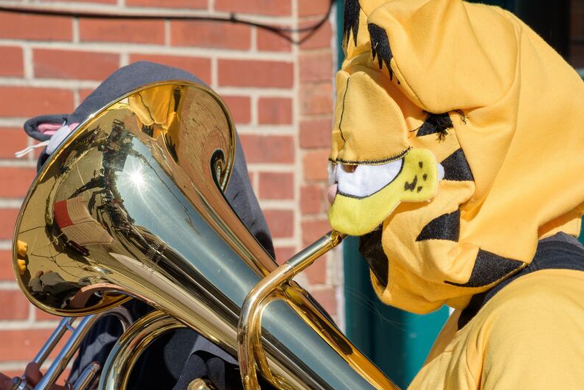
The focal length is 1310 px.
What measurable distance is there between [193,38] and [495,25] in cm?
200

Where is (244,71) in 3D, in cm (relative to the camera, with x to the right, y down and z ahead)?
(-14, -35, 377)

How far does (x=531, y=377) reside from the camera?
1.56m

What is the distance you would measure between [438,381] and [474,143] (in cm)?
33

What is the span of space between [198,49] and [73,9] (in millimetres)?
370

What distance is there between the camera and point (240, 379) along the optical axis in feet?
6.63

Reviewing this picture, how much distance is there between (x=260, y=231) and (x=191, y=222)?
0.47m

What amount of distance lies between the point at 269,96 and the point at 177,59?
31 centimetres

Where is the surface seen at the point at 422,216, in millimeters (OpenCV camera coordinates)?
(173, 29, 1731)

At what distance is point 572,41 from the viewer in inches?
149

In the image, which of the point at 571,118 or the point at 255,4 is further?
the point at 255,4

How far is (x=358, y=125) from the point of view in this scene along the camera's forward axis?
1801 millimetres

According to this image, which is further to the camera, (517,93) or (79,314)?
(79,314)

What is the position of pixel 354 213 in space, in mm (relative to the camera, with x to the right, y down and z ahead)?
(85, 25, 1771)

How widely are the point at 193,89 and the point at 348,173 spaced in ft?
1.58

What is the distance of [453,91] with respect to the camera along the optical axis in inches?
67.2

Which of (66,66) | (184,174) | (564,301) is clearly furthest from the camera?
(66,66)

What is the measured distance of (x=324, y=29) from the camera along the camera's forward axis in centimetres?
382

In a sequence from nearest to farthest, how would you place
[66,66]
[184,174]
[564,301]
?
[564,301]
[184,174]
[66,66]

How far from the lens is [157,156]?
6.68ft

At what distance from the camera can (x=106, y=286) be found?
2.04 metres

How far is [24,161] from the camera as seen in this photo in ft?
11.1

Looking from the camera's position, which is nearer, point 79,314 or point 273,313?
point 273,313
